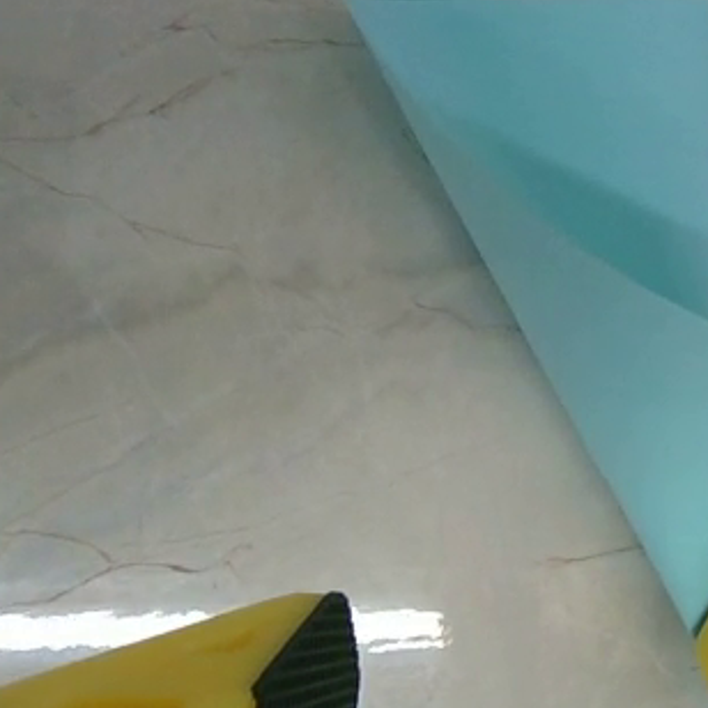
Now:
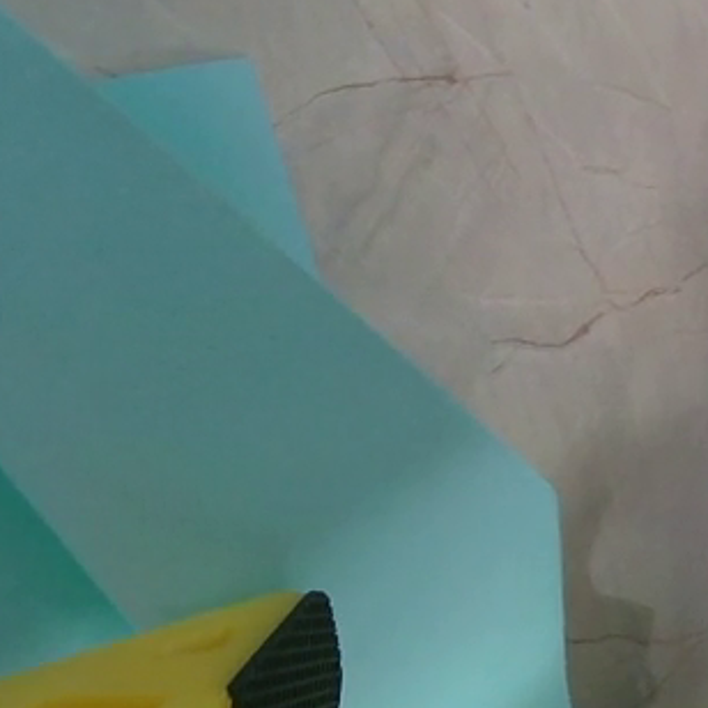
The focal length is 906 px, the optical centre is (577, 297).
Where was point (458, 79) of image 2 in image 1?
out of view
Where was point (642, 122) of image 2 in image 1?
out of view
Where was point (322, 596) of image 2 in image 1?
on the gripper
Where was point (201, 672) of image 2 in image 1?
on the gripper
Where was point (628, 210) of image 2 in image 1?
out of view
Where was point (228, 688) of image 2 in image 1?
on the gripper
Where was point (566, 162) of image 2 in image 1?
out of view
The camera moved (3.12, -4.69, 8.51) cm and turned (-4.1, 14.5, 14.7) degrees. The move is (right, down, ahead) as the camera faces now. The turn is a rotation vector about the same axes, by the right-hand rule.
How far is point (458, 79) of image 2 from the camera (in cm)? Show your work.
Same point in image 1: out of view, so can't triangulate
Depth ≈ 14.7 cm
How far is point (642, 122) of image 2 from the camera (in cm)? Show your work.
Same point in image 1: out of view, so can't triangulate
Depth ≈ 18.5 cm
